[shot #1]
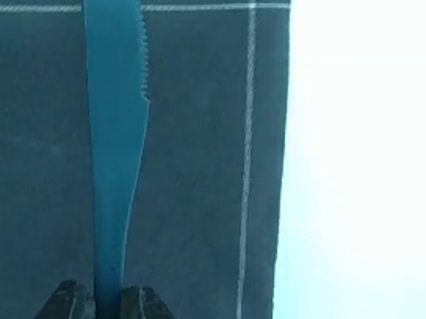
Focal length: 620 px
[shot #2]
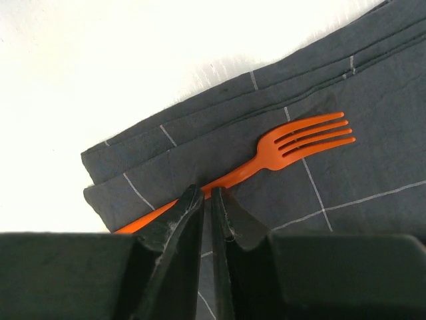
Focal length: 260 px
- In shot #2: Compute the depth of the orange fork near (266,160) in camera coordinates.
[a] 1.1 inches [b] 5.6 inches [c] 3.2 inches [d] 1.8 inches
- b
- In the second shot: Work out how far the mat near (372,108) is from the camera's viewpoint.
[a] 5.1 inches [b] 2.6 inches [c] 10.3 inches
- a
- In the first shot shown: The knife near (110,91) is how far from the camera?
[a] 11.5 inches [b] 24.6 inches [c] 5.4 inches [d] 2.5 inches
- c
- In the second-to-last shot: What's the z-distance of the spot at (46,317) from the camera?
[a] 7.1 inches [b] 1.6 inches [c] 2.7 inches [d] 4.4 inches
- d
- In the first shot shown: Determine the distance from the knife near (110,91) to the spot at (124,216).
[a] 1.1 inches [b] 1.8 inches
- a
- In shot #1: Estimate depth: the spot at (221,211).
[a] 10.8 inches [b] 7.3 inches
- b
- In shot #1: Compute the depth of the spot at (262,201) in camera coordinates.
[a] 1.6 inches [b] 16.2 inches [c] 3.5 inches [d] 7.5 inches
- d
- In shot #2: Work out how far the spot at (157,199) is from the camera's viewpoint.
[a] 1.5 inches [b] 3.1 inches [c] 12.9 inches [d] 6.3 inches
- d
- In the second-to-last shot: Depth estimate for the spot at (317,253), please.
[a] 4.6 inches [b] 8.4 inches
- b
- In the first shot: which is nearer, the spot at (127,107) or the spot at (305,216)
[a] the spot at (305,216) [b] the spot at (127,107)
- b
